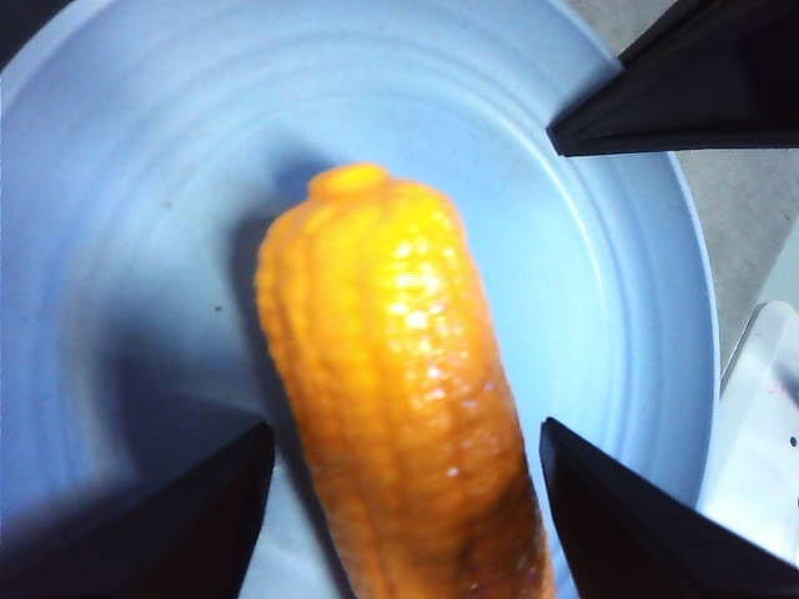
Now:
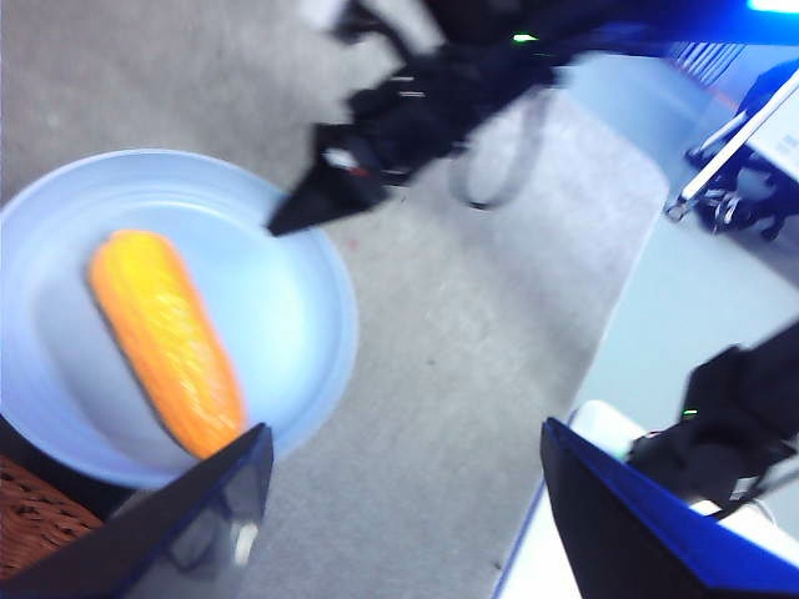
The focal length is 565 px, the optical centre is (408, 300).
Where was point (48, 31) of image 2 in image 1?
out of view
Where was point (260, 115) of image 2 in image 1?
out of view
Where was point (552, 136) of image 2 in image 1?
out of view
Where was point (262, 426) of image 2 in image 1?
on the gripper
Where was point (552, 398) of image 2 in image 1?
[732, 291]
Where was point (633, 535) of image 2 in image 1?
on the gripper
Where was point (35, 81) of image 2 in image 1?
out of view
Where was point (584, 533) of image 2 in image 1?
on the gripper
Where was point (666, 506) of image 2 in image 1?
on the gripper
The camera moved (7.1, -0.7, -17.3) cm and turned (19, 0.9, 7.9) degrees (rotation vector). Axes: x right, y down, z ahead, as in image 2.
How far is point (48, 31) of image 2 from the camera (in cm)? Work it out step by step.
In image 1: out of view, so can't triangulate
Estimated depth ≈ 53.7 cm
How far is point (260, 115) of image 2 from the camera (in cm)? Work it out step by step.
In image 1: out of view, so can't triangulate
Estimated depth ≈ 58.3 cm
